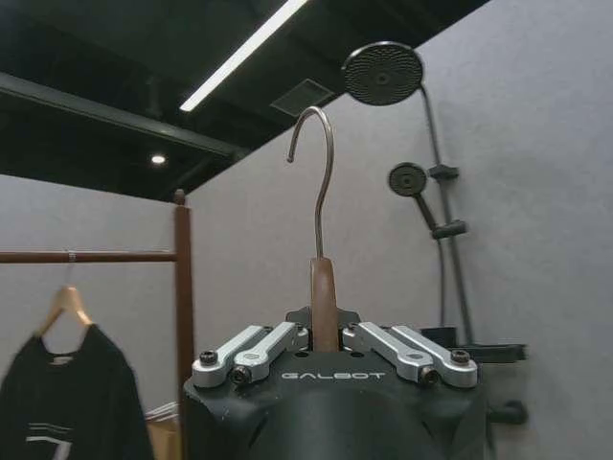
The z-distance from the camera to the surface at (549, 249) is three feet.
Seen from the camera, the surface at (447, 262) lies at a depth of four feet.
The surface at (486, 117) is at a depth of four feet.
